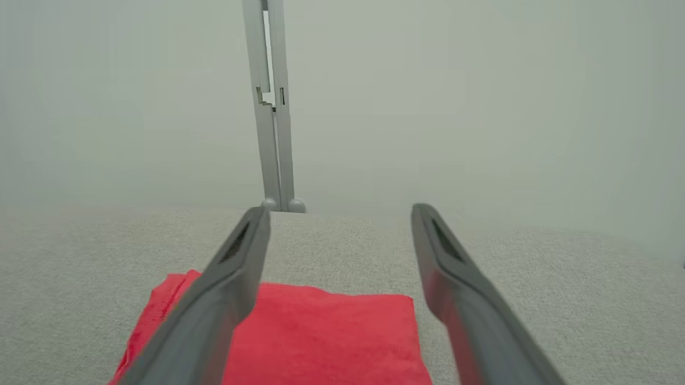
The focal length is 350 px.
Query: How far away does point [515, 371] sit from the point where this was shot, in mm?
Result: 61
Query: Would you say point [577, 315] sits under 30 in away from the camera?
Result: yes
